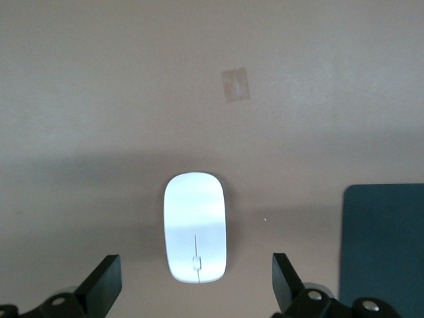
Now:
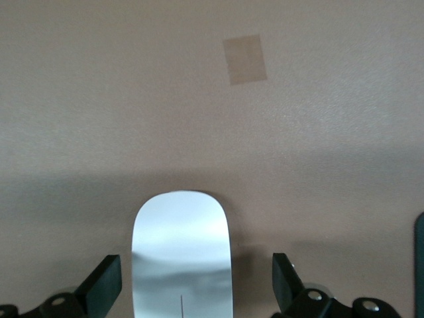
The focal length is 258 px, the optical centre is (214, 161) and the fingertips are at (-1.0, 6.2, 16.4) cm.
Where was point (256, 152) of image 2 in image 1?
[243, 146]
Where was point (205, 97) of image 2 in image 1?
[208, 110]
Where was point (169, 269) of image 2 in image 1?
[187, 222]
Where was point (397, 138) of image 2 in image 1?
[335, 136]
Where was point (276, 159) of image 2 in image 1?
[255, 151]
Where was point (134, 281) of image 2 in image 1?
[166, 232]
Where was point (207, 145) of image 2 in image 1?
[210, 142]
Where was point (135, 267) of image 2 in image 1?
[166, 224]
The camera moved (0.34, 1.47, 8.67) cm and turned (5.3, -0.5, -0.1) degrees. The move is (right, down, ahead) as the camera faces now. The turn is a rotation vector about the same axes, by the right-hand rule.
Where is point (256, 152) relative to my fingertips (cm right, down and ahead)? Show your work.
In image 1: (243, 146)
Lens distortion: small
Without the rotation = (243, 146) rotated by (-5.3, 0.5, 0.1) degrees = (245, 170)
Shift in y = 170 - 152 = 18 px
Pixels from centre = 170 - 161 = 9 px
Depth = (focal length * move down - pixels from centre * move ahead) / shift = (258 * 1.47 - 9 * 8.67) / 18 = (379.26 - 78.03) / 18 = 301.23 / 18 = 16.7 cm
Right of the camera = (x - centre x) * depth / focal length = (256 - 214) * 16.7 / 258 = 2.7 cm
Down from the camera = (y - centre y) * depth / focal length = (152 - 161) * 16.7 / 258 = -0.6 cm
Offset = (right, down, depth) - fingertips = (2.7, -0.6, 16.7) - (-1.0, 6.2, 16.4) = (3.7, -6.8, 0.3) cm
Is that point where the fingertips would close? no
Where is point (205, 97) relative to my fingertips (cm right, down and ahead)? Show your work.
In image 1: (208, 110)
Lens distortion: small
Without the rotation = (208, 110) rotated by (-5.3, 0.5, 0.1) degrees = (210, 134)
Shift in y = 134 - 97 = 37 px
Pixels from centre = 134 - 161 = -27 px
Depth = (focal length * move down - pixels from centre * move ahead) / shift = (258 * 1.47 - (-27) * 8.67) / 37 = (379.26 - (-234.09)) / 37 = 613.35 / 37 = 16.6 cm
Right of the camera = (x - centre x) * depth / focal length = (205 - 214) * 16.6 / 258 = -0.6 cm
Down from the camera = (y - centre y) * depth / focal length = (97 - 161) * 16.6 / 258 = -4.1 cm
Offset = (right, down, depth) - fingertips = (-0.6, -4.1, 16.6) - (-1.0, 6.2, 16.4) = (0.4, -10.3, 0.2) cm
Is that point where the fingertips would close? no
